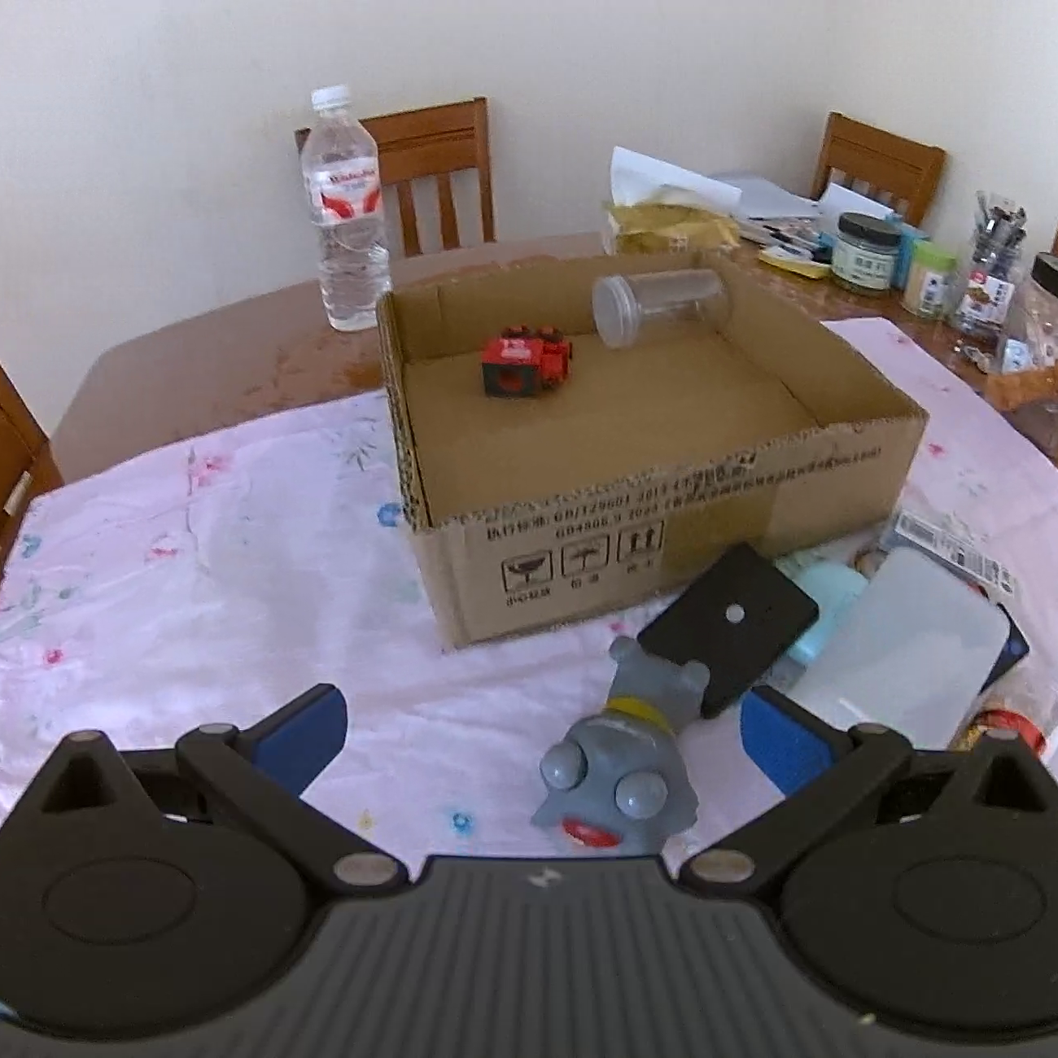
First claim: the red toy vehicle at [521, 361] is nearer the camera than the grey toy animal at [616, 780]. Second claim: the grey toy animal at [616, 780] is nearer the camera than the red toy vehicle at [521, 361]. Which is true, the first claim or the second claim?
the second claim
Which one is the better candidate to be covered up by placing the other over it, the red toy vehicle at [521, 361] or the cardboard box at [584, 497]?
the red toy vehicle
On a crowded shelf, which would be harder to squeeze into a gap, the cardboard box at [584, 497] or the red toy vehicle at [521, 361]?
the cardboard box
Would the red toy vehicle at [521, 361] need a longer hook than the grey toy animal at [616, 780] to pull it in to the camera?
yes
